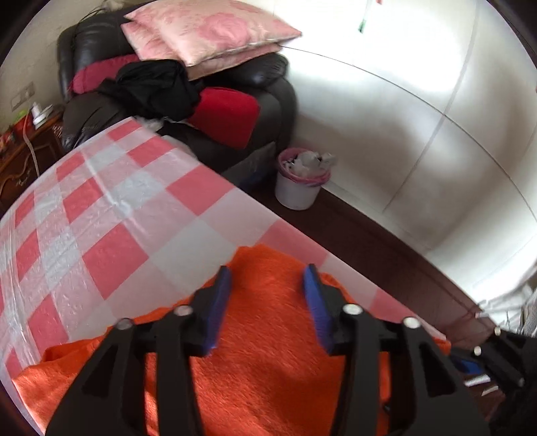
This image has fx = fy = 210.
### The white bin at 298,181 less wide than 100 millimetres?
No.

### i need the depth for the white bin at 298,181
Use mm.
812 millimetres.

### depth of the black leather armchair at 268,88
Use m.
0.693 metres.

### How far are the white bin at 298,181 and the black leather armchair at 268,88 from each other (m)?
0.401 metres.

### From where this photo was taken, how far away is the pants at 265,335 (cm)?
8.9 centimetres.

